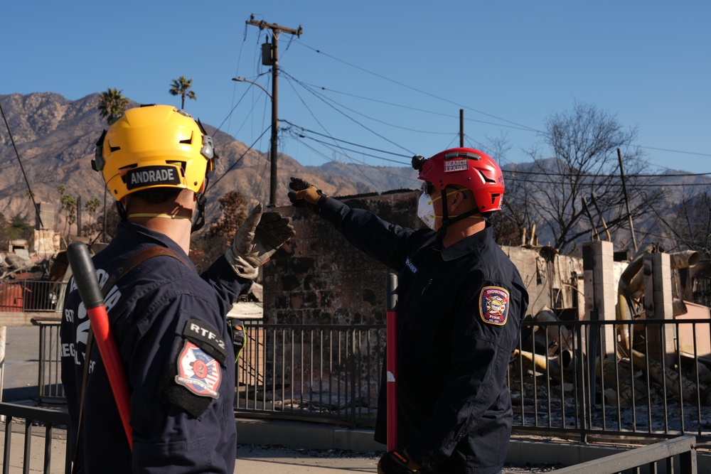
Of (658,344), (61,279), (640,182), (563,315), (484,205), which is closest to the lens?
(484,205)

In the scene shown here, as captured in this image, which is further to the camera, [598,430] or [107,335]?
[598,430]

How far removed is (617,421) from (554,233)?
33.1m

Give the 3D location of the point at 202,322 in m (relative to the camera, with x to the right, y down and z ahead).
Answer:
(-0.41, 0.23, 2.00)

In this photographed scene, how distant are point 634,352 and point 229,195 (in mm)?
34531

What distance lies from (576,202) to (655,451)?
155 feet

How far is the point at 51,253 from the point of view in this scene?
51.2 metres

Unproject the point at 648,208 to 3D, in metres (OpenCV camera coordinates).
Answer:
(17.77, -1.72, 44.56)

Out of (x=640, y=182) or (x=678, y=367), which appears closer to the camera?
(x=678, y=367)

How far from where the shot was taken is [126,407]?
197cm

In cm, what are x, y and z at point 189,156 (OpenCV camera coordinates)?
(-53, -26, 236)

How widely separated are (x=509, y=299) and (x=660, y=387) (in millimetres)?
7891

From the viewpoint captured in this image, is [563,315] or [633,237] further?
[633,237]

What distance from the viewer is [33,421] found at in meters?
3.71

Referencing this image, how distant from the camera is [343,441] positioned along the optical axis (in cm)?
831

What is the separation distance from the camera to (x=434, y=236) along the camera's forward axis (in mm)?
3643

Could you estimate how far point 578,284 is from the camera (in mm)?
19844

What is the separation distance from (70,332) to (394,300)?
4.82ft

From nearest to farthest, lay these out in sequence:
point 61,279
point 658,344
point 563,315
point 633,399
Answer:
point 633,399 → point 658,344 → point 563,315 → point 61,279

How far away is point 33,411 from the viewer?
11.9ft

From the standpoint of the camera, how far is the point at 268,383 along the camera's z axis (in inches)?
440

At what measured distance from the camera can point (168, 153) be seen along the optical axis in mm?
2311

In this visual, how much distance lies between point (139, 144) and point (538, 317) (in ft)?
43.8
